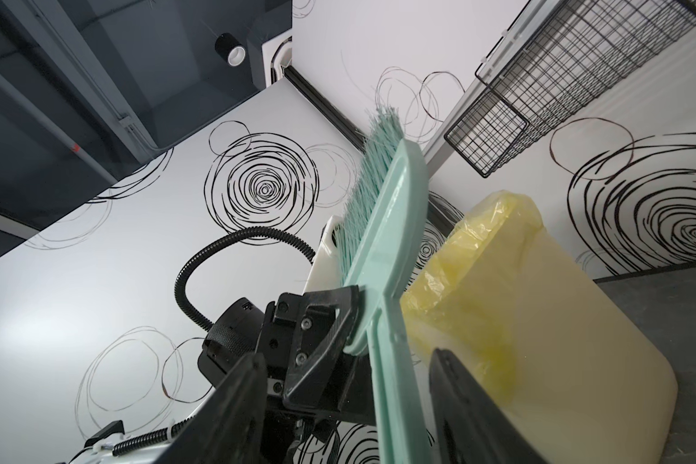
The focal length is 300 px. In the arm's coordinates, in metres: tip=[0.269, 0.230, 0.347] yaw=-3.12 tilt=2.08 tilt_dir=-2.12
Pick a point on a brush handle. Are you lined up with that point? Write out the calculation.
Brush handle: pixel (395, 391)
Going straight down, the gripper lands at: (389, 423)
Offset right in the image ≈ 0.007 m
Offset up in the image ≈ 0.003 m
Image right, in the arm's axes = (cos(yaw), sin(yaw)) = (cos(-3.12), sin(-3.12)) = (-1.000, -0.022)
Image up, in the arm's axes = (-sin(yaw), cos(yaw)) = (0.022, -1.000)
Move = offset right × image right + offset up × image up = 0.007 × (-1.000, -0.022) + 0.003 × (0.022, -1.000) = (-0.007, -0.003) m
Target = tip + move = (0.269, 0.230) + (-0.007, -0.003) = (0.262, 0.227) m
Length of the move = √((-0.007)² + (-0.003)²) = 0.008 m
Lined up (within 0.02 m)? 0.008 < 0.02, so yes
